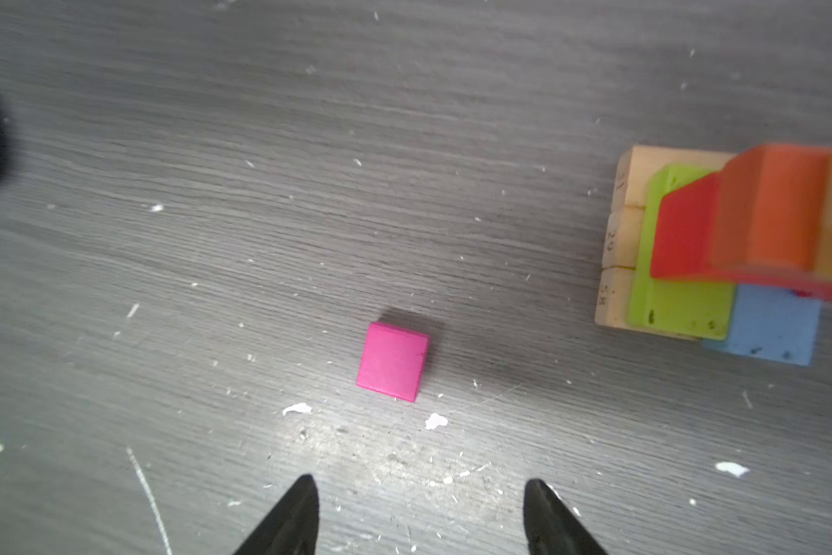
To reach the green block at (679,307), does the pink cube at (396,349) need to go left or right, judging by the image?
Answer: right
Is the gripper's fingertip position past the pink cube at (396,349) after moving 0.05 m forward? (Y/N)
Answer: N
